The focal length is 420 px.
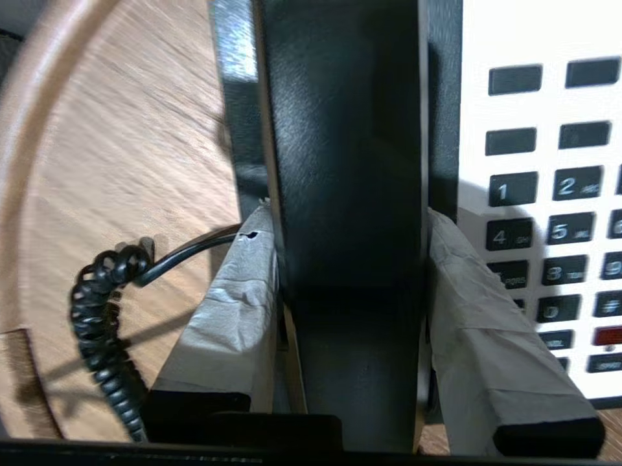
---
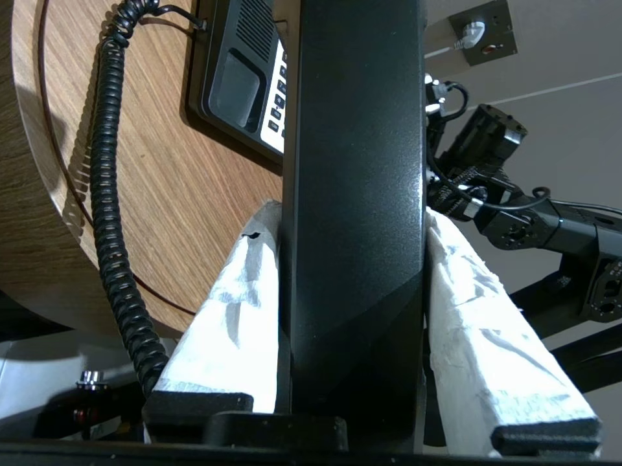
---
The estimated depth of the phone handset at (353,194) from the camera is 12 cm.
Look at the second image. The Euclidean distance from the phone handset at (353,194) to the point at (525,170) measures 93 cm.
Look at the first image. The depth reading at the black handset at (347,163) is 10 cm.
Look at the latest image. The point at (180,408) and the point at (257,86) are 35 cm apart.
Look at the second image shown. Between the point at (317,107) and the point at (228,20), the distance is 27 cm.
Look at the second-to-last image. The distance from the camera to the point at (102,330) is 19 cm.
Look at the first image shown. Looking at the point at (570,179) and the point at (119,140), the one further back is the point at (119,140).
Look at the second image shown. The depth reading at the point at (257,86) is 39 cm.
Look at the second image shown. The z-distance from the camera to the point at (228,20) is 34 cm.
